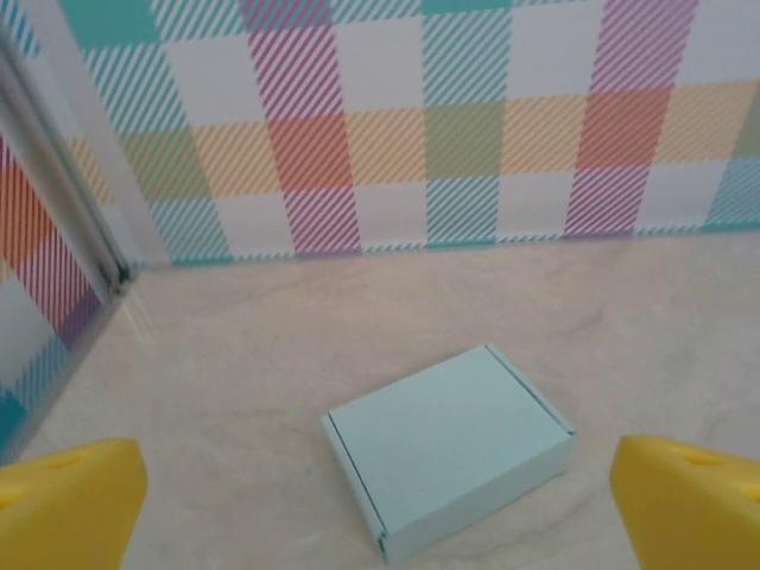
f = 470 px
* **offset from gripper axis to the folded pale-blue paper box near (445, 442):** right 5 centimeters, down 17 centimeters
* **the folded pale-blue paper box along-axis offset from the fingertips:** 18 centimeters
